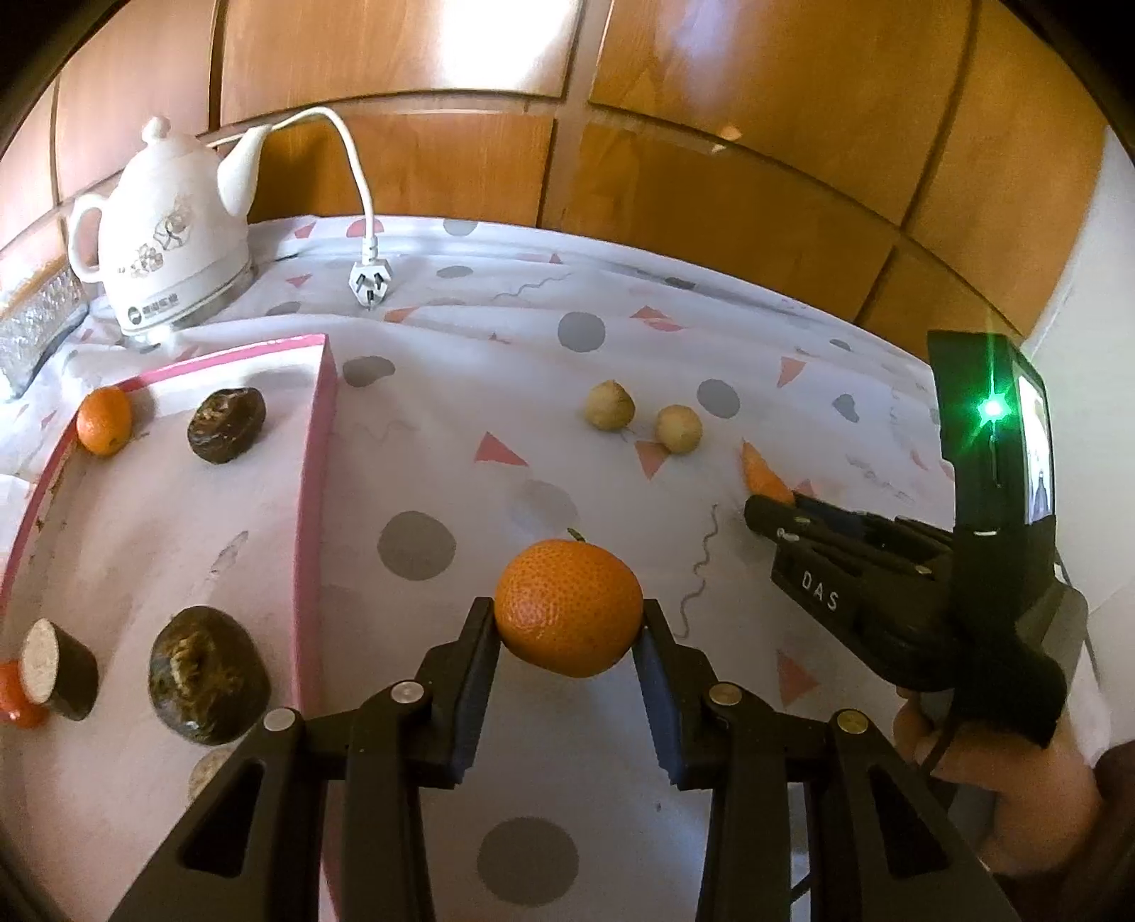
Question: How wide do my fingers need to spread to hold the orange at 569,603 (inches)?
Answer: Probably around 1.5 in.

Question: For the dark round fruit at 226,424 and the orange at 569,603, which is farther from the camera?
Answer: The dark round fruit, by depth.

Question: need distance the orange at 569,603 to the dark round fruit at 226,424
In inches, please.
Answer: About 6.7 in apart.

